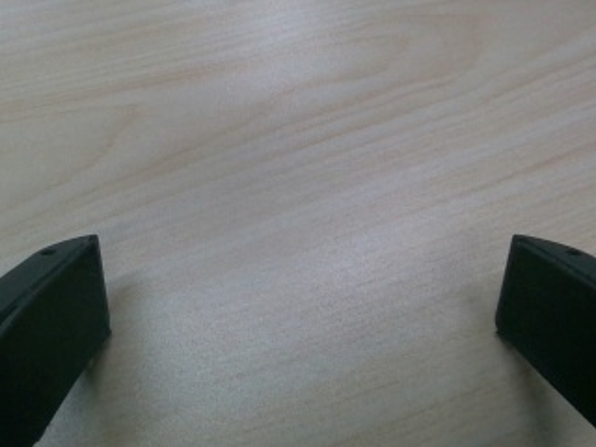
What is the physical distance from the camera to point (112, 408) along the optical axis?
0.09 m

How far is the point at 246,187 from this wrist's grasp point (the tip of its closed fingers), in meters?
0.02

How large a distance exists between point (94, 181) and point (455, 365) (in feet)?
0.35

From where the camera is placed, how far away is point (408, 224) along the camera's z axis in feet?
0.37

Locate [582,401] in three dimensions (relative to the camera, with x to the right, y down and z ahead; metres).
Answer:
(0.048, 0.030, 0.073)

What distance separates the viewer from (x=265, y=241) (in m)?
0.11

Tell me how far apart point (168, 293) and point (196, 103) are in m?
0.06

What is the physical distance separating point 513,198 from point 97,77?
0.441 ft

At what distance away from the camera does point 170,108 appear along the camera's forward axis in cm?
12.5

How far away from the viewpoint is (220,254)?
10.5 centimetres

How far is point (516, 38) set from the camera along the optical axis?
15.0 centimetres

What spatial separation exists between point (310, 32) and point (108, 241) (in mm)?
100

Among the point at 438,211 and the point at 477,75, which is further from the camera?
the point at 477,75

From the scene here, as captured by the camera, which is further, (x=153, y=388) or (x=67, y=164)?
(x=67, y=164)

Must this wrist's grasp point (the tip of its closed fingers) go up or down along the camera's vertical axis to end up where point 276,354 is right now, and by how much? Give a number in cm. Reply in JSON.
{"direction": "down", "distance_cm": 2.4}

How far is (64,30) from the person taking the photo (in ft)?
0.45

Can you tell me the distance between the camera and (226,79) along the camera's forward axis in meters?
0.13

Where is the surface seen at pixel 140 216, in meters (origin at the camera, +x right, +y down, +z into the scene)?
(-0.043, -0.002, 0.108)

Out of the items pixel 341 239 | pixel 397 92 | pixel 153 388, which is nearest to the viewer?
pixel 153 388

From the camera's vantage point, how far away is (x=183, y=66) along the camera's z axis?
5.26 inches

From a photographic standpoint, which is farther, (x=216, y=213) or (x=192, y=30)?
(x=192, y=30)

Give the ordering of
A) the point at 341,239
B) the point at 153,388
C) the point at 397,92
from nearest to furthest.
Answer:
the point at 153,388
the point at 341,239
the point at 397,92

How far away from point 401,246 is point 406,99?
5.2 centimetres

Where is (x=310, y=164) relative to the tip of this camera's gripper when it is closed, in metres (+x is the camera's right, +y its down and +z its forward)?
(0.004, -0.025, 0.006)

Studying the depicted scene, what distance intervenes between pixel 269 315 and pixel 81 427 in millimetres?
49

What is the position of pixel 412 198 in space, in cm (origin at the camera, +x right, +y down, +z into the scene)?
(3.2, -0.7, 11.8)

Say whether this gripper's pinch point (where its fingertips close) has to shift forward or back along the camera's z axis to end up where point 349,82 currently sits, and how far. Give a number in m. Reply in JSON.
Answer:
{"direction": "forward", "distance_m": 0.021}
